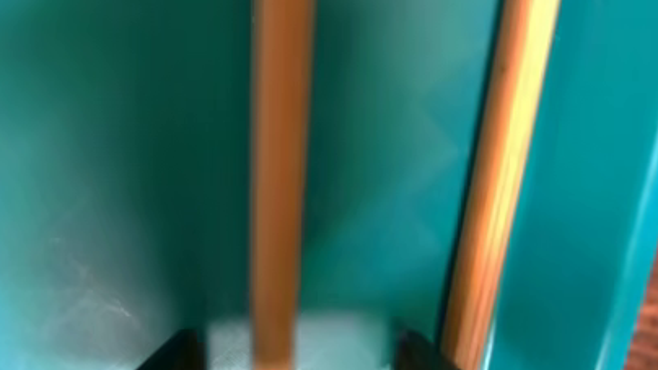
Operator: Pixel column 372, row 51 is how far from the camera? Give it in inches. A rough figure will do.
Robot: I'd estimate 3 in.
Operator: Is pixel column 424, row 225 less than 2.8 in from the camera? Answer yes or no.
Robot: no
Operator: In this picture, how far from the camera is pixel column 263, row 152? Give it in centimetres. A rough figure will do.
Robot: 8 cm, roughly.
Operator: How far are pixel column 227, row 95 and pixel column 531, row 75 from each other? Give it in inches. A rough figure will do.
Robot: I'd say 2 in.
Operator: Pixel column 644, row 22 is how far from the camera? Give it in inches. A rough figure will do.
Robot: That's 3 in.
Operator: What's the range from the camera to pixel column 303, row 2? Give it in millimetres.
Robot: 74 mm.
